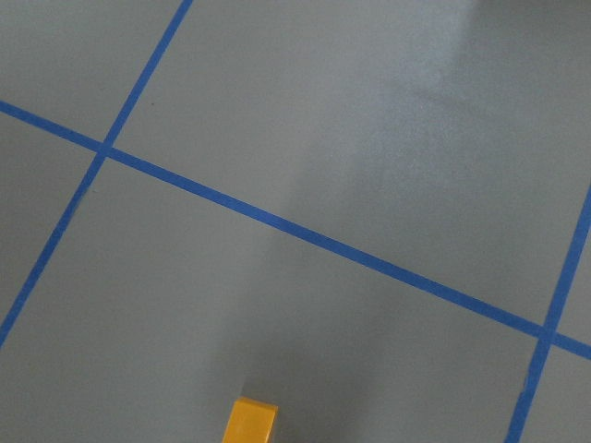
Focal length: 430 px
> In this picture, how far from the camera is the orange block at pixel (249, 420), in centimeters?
The range from the camera to the orange block at pixel (249, 420) is 30.7cm.
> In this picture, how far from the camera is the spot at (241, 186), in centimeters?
The range from the camera to the spot at (241, 186) is 36.8cm.
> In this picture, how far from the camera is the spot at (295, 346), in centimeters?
The range from the camera to the spot at (295, 346) is 33.6cm.
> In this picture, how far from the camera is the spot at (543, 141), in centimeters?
The range from the camera to the spot at (543, 141) is 35.5cm.
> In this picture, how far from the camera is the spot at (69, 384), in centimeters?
The range from the camera to the spot at (69, 384) is 34.4cm.
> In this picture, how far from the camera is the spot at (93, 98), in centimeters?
The range from the camera to the spot at (93, 98) is 39.8cm.
